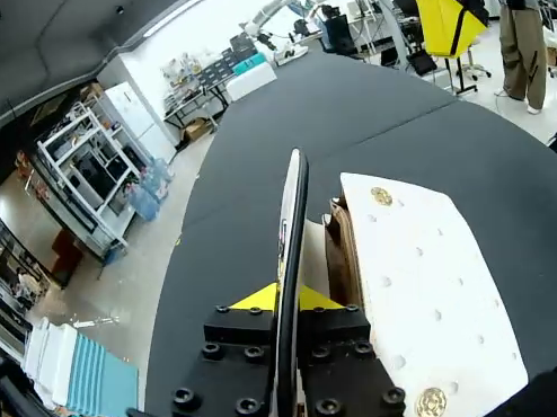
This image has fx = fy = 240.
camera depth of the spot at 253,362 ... 0.065 metres
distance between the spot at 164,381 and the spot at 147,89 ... 5.688 metres
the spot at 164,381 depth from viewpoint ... 0.249 metres
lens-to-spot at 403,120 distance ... 0.406 metres
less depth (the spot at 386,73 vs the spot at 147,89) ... the spot at 386,73
